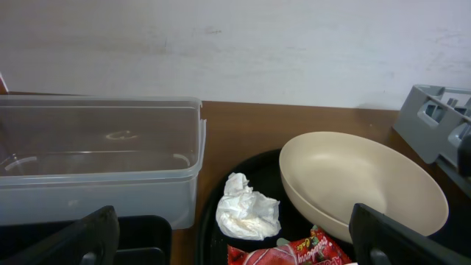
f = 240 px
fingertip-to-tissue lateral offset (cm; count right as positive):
1.2
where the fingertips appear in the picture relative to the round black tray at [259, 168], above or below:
below
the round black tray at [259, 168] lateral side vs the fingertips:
right
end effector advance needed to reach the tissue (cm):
14.5
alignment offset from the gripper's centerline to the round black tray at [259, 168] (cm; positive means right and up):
(3.5, -14.9)
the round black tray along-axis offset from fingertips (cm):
25.2
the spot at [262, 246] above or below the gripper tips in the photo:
below
